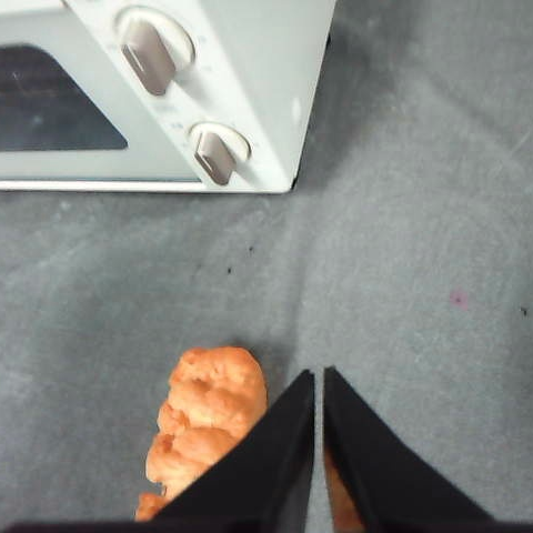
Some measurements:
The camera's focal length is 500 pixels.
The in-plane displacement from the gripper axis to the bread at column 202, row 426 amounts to 60 mm to the left and 102 mm down.
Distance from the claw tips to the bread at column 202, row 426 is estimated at 162 mm.
